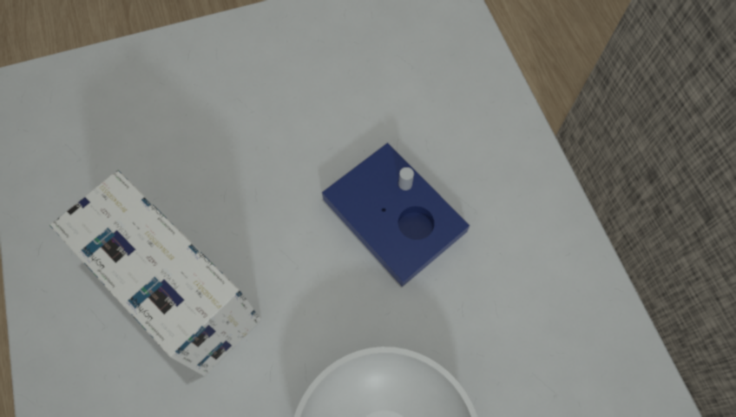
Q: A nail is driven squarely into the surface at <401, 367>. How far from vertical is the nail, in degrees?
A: 50
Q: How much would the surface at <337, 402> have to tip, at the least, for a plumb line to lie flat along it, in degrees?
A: 56
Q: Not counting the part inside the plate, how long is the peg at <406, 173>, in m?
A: 0.02
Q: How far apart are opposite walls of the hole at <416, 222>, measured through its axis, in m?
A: 0.03
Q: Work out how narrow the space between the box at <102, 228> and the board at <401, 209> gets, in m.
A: 0.12
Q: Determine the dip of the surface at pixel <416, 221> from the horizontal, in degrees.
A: 0
